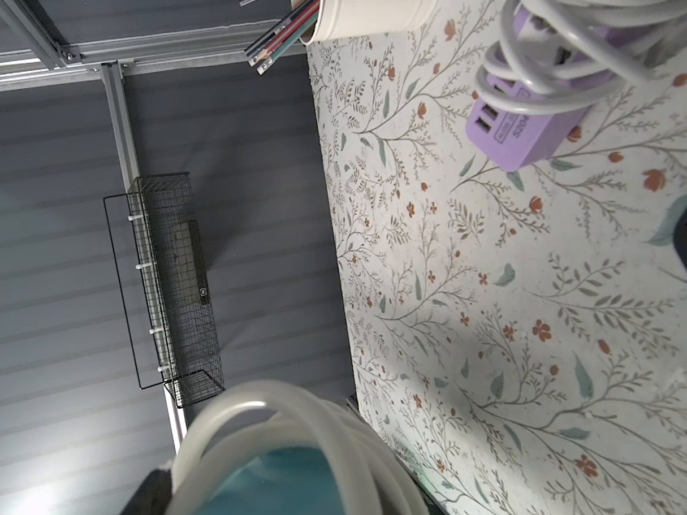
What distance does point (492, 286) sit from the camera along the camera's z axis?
1.258 ft

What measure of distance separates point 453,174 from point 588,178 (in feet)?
0.437

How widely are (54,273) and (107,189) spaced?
0.603 ft

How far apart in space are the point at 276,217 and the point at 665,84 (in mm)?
635

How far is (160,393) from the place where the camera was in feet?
2.341

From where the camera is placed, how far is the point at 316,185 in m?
0.824

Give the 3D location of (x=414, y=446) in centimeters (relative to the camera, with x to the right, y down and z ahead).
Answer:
(10.0, 26.8, 59.7)

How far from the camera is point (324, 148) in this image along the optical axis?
0.728m

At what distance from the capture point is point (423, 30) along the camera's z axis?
41.1 cm

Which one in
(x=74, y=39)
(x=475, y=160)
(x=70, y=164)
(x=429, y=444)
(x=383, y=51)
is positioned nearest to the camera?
(x=475, y=160)

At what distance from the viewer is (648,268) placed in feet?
0.860

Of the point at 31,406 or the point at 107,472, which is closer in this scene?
the point at 31,406

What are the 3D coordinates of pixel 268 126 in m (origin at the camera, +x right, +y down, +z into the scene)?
(-0.161, -0.252, 0.784)

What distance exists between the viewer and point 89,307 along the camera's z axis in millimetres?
662

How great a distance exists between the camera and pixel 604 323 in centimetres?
29.1

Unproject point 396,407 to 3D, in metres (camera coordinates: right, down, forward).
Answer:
(0.077, 0.223, 0.626)

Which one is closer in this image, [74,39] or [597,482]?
[597,482]

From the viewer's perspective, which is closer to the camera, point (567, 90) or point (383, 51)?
point (567, 90)

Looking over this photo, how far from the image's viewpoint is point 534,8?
216mm

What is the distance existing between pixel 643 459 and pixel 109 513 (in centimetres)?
86.0

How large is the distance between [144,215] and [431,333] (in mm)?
546

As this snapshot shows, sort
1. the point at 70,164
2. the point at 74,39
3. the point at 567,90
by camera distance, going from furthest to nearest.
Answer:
the point at 70,164 → the point at 74,39 → the point at 567,90

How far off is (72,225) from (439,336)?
670 mm
